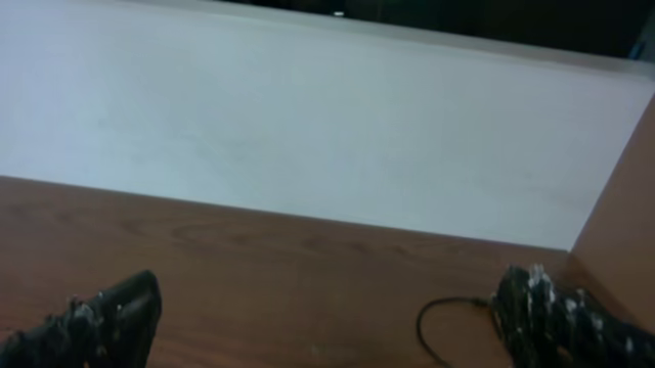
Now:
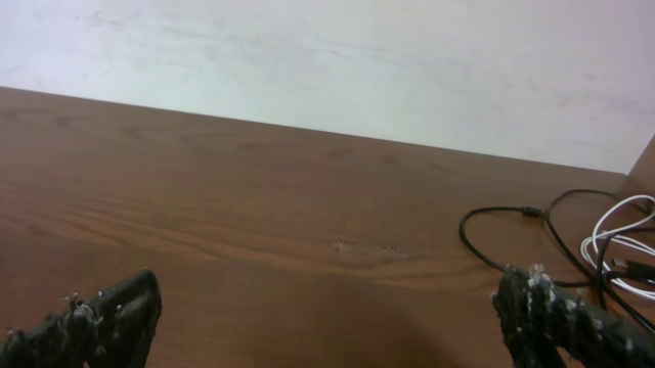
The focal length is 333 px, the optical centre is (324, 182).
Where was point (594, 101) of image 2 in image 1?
[535, 193]
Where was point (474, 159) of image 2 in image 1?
[436, 242]
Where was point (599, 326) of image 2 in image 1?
on the gripper
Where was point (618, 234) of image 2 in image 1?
hidden
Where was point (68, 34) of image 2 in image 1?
[75, 135]
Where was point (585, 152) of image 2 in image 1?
[532, 233]
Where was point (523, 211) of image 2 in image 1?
[473, 301]
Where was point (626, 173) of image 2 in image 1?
[569, 249]
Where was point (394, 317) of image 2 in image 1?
out of view
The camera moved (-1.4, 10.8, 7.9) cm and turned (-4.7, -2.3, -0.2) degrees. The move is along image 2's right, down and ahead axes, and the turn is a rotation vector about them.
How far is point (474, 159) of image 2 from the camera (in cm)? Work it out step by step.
Match in image 1: (436, 242)
Lens distortion: small
Corrected for the turn = (436, 242) rotated by (4.7, 2.3, 0.2) degrees = (450, 215)
Disparity in y = 215 - 159 = 56 px
Pixels from centre = 215 - 182 = 33 px
Depth = (focal length × move down - pixels from centre × move ahead) / disparity = (333 × 10.8 - 33 × 7.9) / 56 = (3596.4 - 260.7) / 56 = 3335.7 / 56 = 59.6 cm
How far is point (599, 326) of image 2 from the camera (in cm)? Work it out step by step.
Match in image 1: it moves with the camera, so can't triangulate
Depth ≈ 6.4 cm
